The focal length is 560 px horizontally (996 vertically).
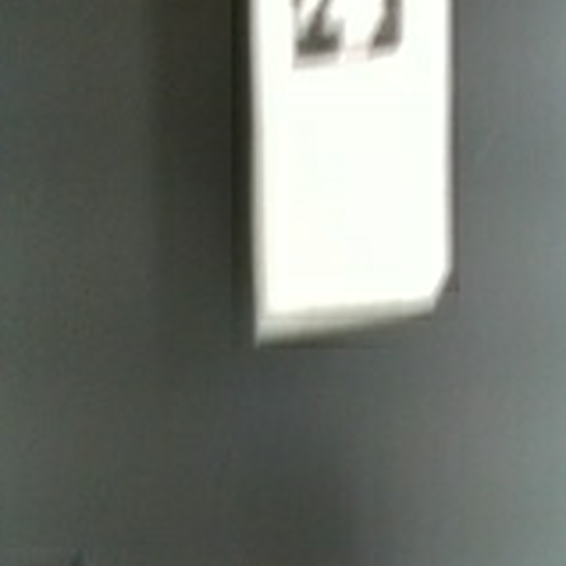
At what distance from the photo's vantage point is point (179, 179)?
4.83 inches

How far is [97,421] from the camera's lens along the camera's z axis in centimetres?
12.3

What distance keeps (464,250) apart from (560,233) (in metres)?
0.02

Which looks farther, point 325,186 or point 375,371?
point 375,371

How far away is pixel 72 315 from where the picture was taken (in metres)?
0.12

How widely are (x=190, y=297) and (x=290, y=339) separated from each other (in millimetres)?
22

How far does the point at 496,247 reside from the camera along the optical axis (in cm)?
12.5

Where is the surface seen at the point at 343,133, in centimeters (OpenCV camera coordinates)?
(1.0, -1.4, 9.6)

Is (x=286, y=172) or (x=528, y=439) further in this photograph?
(x=528, y=439)

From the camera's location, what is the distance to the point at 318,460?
12.4 centimetres

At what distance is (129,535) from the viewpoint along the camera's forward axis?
0.12 metres

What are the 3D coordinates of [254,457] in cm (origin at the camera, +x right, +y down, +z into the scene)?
(-0.6, 2.2, 12.4)

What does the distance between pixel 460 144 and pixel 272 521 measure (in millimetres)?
63

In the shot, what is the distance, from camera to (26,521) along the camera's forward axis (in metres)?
0.12

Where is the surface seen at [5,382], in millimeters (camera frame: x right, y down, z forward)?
(-60, 12, 123)

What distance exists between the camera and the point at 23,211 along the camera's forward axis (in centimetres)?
12.2

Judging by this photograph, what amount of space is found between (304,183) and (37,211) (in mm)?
62

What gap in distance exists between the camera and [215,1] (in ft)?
0.40

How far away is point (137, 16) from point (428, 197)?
6.6 centimetres

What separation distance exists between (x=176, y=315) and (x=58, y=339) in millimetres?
25

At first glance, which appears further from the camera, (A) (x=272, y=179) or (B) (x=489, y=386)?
(B) (x=489, y=386)
